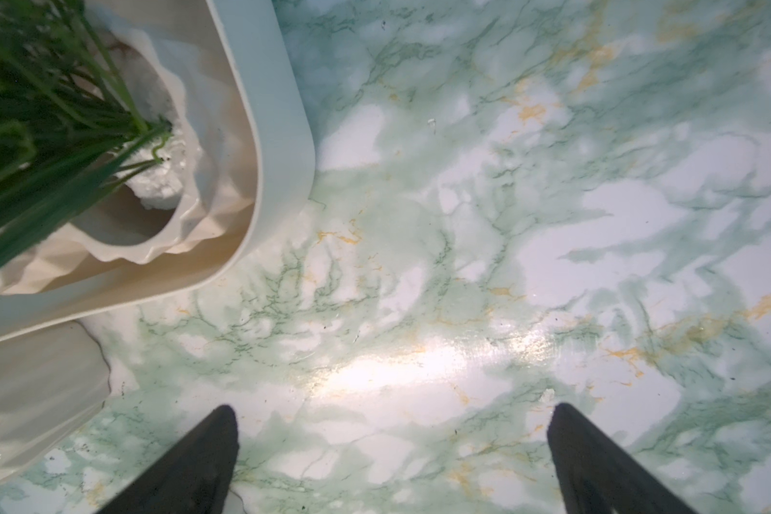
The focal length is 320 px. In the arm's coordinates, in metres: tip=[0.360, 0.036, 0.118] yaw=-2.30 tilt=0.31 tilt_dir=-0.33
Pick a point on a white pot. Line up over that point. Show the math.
White pot: at (1, 400)
Going straight down, the gripper lands at: (408, 294)
Error right in the image ≈ -0.238 m
Error up in the image ≈ -0.055 m
Image right, in the arm's axes = (cos(yaw), sin(yaw)) = (cos(-2.30), sin(-2.30)) = (-0.666, -0.746)
Image up, in the arm's axes = (-sin(yaw), cos(yaw)) = (0.746, -0.666)
Move = error right × image right + error up × image up = -0.238 × (-0.666, -0.746) + (-0.055) × (0.746, -0.666) = (0.117, 0.214) m
Goal = tip + move = (0.360, 0.036) + (0.117, 0.214) = (0.477, 0.250) m
Length of the move = √(0.117² + 0.214²) = 0.244 m
Lined up before moving (within 0.02 m)? 0.244 ≥ 0.02, so no
